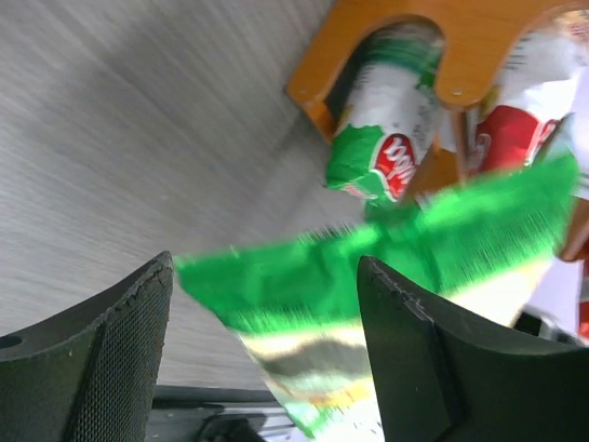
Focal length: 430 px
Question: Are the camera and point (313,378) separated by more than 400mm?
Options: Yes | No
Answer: No

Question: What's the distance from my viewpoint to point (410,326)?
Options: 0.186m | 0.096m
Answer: 0.096m

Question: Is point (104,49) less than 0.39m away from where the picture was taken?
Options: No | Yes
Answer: Yes

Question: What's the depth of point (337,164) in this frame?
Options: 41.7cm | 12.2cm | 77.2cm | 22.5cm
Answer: 41.7cm

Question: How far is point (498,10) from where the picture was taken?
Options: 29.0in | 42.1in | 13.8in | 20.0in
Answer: 13.8in

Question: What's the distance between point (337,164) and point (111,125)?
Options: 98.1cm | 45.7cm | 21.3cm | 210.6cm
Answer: 21.3cm

